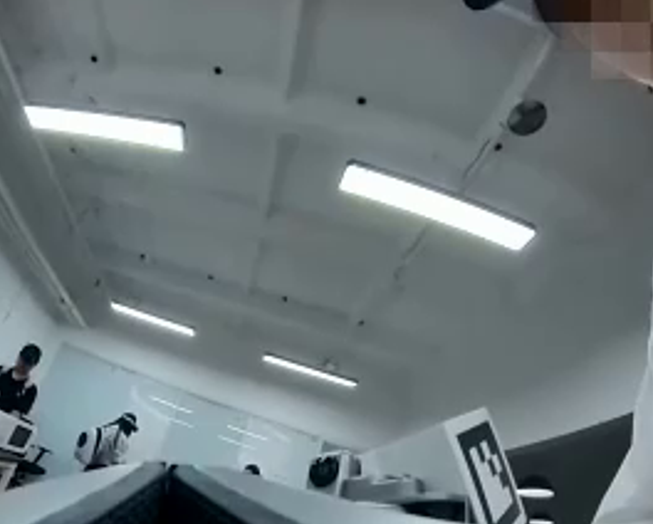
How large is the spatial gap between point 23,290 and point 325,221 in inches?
158.10

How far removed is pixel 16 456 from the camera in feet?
5.600

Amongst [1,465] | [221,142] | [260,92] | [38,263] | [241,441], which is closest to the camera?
[1,465]

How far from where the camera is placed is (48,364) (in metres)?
4.320

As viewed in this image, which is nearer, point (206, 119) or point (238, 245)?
point (206, 119)

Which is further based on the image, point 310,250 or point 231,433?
point 231,433

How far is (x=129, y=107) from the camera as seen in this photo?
2.762 metres

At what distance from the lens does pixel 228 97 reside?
2.676 m

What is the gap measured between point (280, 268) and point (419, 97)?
241.3 cm

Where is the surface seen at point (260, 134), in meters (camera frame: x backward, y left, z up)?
(-2.935, 0.475, 1.024)

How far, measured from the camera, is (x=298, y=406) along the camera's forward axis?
17.706 ft

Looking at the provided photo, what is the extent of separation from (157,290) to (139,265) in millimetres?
515

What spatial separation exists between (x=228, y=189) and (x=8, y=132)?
2208mm

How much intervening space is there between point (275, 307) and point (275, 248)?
118.7 centimetres

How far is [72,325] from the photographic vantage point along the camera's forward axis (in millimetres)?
4792

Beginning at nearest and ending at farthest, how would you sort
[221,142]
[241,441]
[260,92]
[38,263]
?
[260,92], [221,142], [38,263], [241,441]

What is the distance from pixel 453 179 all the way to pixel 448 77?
0.828 meters

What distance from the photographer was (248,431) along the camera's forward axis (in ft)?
16.151

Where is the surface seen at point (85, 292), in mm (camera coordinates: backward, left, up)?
(-4902, 3658, -451)

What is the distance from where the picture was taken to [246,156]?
10.256 feet

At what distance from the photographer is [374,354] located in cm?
559.8

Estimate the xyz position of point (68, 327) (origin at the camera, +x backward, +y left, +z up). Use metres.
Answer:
(-4.741, 3.920, -1.016)

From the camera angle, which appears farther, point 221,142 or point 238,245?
point 238,245
